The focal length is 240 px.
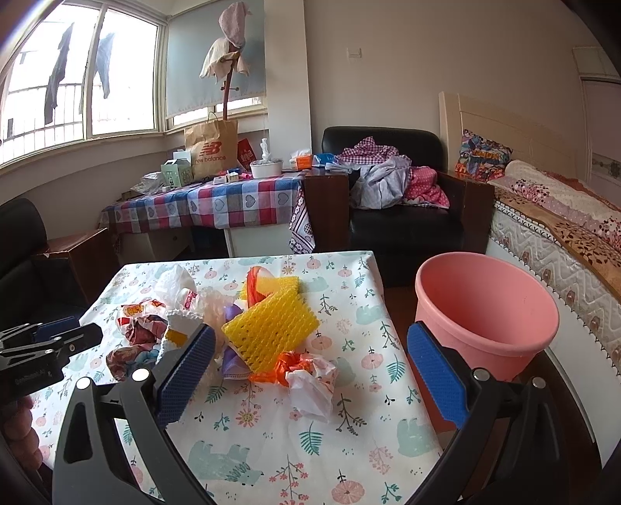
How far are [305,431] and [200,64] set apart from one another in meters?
2.218

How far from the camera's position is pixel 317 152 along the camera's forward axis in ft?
5.033

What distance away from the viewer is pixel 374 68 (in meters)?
1.247

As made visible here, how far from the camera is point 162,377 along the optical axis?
6.4 cm

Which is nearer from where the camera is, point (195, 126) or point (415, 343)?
point (415, 343)

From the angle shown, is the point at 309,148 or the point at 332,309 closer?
the point at 332,309

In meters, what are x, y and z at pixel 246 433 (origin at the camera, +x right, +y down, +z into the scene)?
(-0.055, 0.151, 0.156)

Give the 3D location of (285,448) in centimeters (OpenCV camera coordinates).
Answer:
(-2.1, 15.4, 14.4)

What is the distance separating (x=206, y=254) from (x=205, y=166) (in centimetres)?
61.7

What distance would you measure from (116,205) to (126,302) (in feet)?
4.002

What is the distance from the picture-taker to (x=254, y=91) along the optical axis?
4.616 ft

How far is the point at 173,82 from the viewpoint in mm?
1361

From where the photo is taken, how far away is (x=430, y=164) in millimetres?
1328

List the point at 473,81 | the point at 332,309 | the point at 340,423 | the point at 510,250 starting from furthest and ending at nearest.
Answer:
the point at 473,81
the point at 510,250
the point at 332,309
the point at 340,423

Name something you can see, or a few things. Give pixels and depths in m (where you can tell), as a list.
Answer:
- foam net [272,330]
- bucket [485,311]: 0.333 m
- tabletop [349,427]: 0.159 m

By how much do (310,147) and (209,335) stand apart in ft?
5.096

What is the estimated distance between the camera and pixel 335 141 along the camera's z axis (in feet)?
4.421

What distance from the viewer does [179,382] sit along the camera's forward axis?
0.228ft
